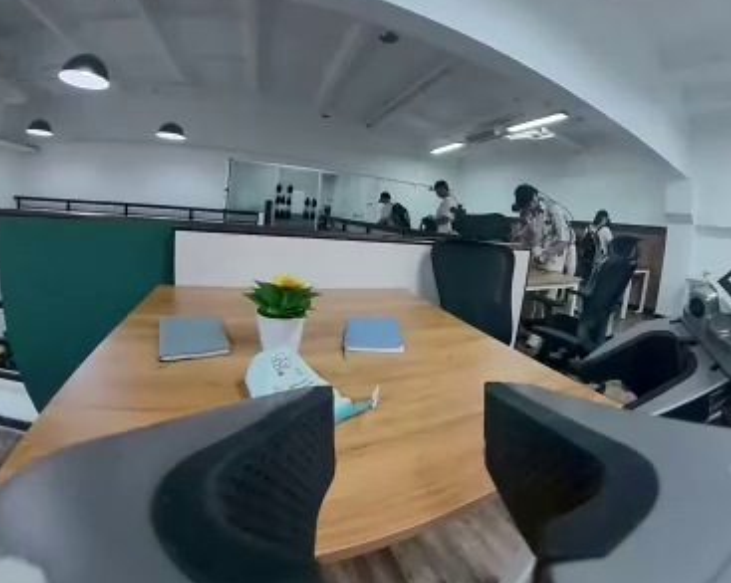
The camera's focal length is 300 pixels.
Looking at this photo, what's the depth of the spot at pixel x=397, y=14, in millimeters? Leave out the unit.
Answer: 1149
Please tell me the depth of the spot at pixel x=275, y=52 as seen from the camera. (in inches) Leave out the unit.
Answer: 128.1
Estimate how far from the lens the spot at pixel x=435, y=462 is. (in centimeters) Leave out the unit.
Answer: 40.6
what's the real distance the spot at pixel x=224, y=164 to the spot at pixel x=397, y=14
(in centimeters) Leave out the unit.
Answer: 478.2
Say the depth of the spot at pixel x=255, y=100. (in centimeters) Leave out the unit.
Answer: 454.4
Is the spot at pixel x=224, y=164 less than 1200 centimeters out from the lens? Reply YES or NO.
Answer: YES
